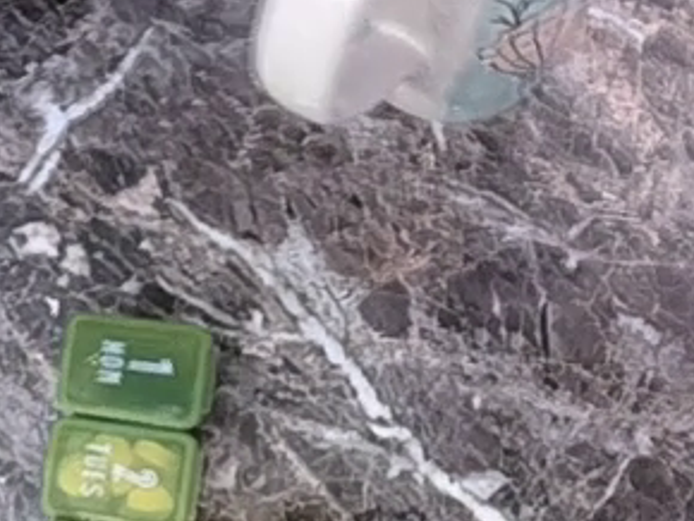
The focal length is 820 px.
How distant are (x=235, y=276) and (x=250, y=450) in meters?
0.053

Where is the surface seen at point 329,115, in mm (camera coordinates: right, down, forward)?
(-3, -29, 163)

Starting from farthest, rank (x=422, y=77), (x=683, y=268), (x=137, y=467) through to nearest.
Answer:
(x=683, y=268) → (x=422, y=77) → (x=137, y=467)

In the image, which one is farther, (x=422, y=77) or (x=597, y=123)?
(x=597, y=123)

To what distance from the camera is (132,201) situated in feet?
0.824

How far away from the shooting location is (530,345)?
24.6cm

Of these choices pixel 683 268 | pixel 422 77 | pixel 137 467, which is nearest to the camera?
pixel 137 467

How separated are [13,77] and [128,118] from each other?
46 millimetres

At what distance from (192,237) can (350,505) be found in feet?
0.308

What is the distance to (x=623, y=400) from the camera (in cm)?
24.3

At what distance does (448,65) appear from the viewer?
221 millimetres

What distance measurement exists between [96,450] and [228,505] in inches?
1.71

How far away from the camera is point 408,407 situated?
0.239 meters

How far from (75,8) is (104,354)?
0.132m

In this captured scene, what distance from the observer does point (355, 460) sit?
0.234 metres

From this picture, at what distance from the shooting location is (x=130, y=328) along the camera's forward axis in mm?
216

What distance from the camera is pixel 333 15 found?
0.141 meters

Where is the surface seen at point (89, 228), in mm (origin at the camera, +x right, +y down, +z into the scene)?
(-80, -9, 248)

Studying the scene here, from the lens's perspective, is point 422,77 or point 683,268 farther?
point 683,268

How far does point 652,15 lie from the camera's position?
28.0 cm

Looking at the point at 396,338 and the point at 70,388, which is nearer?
the point at 70,388

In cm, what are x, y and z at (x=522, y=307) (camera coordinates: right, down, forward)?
(5.4, 1.5, 24.9)

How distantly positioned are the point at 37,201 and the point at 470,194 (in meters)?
0.138
